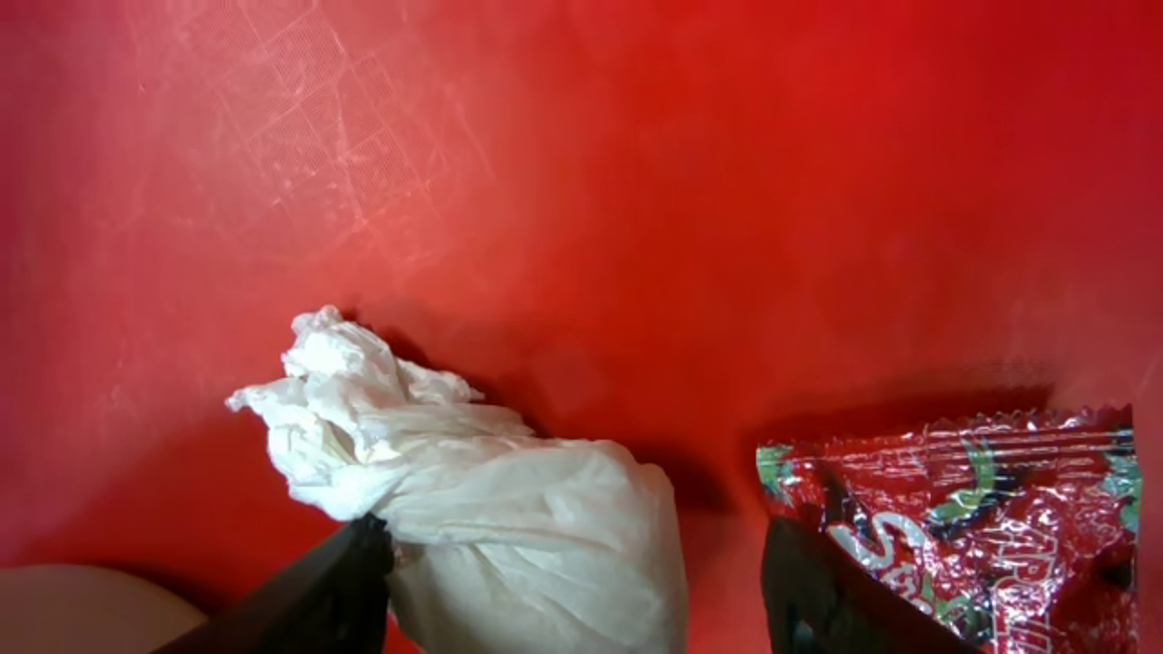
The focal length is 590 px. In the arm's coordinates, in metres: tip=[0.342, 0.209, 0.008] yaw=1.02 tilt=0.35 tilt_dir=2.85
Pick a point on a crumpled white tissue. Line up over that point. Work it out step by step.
Crumpled white tissue: at (491, 509)
Spot straight below the gripper: (574, 541)
Error right in the image ≈ -0.013 m
Error up in the image ≈ 0.007 m
Image right, in the arm's axes = (cos(yaw), sin(yaw)) = (cos(1.02), sin(1.02)) = (0.523, 0.852)
Image up, in the arm's axes = (-sin(yaw), cos(yaw)) = (-0.852, 0.523)
Move = error right * image right + error up * image up = -0.013 * (0.523, 0.852) + 0.007 * (-0.852, 0.523) = (-0.013, -0.007) m
New position = tip + move = (0.342, 0.209) + (-0.013, -0.007) = (0.329, 0.202) m
Distance to move = sqrt((-0.013)^2 + (-0.007)^2) = 0.015 m
Already lined up (within 0.02 m)? 0.015 < 0.02, so yes
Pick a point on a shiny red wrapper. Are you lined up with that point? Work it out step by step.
Shiny red wrapper: at (962, 509)
Spot straight below the gripper: (574, 541)
Error right in the image ≈ 0.062 m
Error up in the image ≈ 0.005 m
Image right, in the arm's axes = (cos(yaw), sin(yaw)) = (cos(1.02), sin(1.02)) = (0.523, 0.852)
Image up, in the arm's axes = (-sin(yaw), cos(yaw)) = (-0.852, 0.523)
Move = error right * image right + error up * image up = 0.062 * (0.523, 0.852) + 0.005 * (-0.852, 0.523) = (0.028, 0.055) m
New position = tip + move = (0.342, 0.209) + (0.028, 0.055) = (0.370, 0.264) m
Distance to move = sqrt(0.028^2 + 0.055^2) = 0.062 m
Lined up (within 0.02 m)? 0.062 >= 0.02, so no
